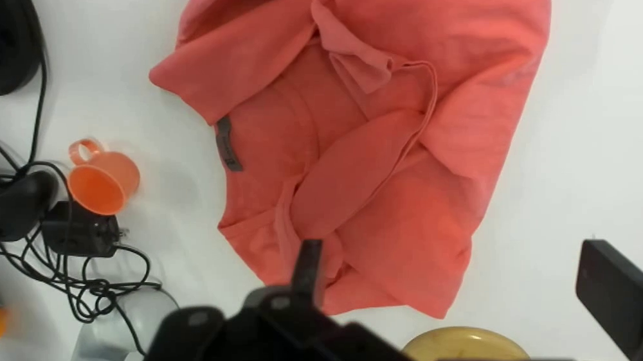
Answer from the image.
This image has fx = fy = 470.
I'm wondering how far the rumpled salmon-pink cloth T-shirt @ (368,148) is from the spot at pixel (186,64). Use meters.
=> 0.171 meters
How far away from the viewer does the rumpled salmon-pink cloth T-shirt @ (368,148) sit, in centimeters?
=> 38.3 centimeters
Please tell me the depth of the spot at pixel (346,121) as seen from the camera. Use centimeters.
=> 42.0 centimeters
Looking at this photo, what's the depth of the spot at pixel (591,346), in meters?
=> 0.505 meters
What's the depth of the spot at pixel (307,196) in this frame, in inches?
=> 16.2 inches
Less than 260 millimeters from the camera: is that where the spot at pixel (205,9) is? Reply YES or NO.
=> NO
